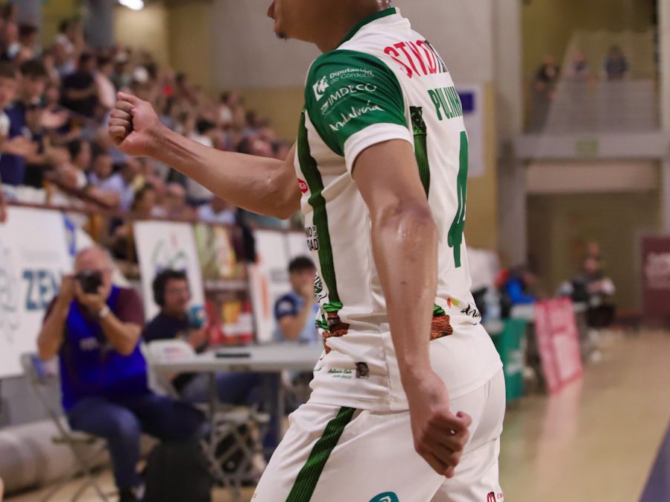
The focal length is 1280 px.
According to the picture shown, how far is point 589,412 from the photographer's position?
1300 centimetres

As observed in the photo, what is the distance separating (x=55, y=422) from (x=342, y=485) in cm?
611

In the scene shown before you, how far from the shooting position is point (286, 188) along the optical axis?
275 cm

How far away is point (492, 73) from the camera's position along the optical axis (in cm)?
2777

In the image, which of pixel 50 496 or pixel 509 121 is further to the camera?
pixel 509 121

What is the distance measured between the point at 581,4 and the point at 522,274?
14.8 metres

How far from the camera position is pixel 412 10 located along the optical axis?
27.6m

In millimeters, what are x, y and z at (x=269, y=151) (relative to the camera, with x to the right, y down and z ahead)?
(-948, -1439, 18473)

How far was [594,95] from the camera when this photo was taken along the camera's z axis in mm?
28482

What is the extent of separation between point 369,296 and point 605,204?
30.0 m

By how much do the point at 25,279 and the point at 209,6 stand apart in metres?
18.8

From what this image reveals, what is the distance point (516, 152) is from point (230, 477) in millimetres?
21254

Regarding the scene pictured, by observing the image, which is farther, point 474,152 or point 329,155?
point 474,152

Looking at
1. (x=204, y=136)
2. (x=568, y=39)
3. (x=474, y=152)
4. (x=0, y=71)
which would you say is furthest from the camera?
(x=568, y=39)

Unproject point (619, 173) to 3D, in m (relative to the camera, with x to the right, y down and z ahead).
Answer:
(6.44, -1.76, 29.04)

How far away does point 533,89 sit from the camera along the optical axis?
2902 centimetres

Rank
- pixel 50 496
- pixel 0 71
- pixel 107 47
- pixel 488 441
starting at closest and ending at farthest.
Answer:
pixel 488 441 → pixel 50 496 → pixel 0 71 → pixel 107 47

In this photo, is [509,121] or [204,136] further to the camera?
[509,121]

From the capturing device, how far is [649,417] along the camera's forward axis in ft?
40.5

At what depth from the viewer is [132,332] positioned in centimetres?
770

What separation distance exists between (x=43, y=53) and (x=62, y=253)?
6.59 meters

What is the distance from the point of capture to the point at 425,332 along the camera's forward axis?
214 centimetres

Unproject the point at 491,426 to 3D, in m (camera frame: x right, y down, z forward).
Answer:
(0.30, 0.33, 2.47)
